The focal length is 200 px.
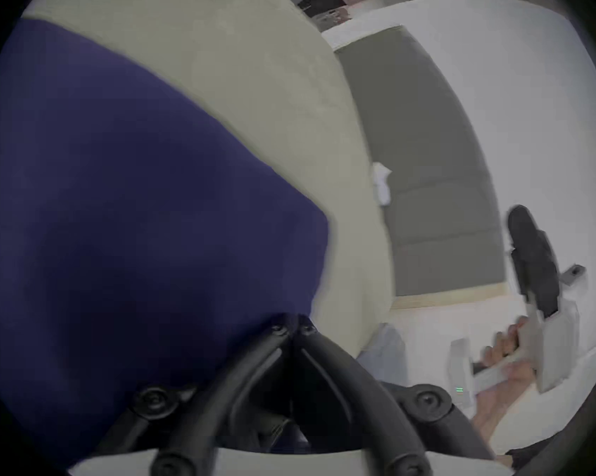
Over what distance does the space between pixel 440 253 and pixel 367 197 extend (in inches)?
10.54

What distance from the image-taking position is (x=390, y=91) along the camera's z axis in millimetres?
547

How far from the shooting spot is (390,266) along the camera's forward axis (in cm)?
55.4

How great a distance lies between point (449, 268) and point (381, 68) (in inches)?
30.18

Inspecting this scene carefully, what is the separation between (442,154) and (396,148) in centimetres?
14.9

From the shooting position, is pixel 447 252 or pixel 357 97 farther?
pixel 357 97

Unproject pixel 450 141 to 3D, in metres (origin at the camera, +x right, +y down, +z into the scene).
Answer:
(0.465, -0.288, 0.445)

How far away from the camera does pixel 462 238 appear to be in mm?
437

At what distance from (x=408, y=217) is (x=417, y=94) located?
442 millimetres

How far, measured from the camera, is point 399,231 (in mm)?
544

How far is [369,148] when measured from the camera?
0.604 meters

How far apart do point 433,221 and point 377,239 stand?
0.617 ft

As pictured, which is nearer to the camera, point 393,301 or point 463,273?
point 463,273

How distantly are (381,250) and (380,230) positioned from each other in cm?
5.7

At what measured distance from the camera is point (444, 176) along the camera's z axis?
46.5 cm

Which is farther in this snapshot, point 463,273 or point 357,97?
point 357,97

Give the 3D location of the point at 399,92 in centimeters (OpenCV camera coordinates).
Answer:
(36.4, -51.5, 52.6)

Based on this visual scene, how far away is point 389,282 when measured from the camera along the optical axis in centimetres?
54.3

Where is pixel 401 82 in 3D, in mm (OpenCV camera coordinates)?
(380, -562, 518)

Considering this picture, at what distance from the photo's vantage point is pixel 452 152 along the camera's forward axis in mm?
445

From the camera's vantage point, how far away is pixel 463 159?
16.79 inches
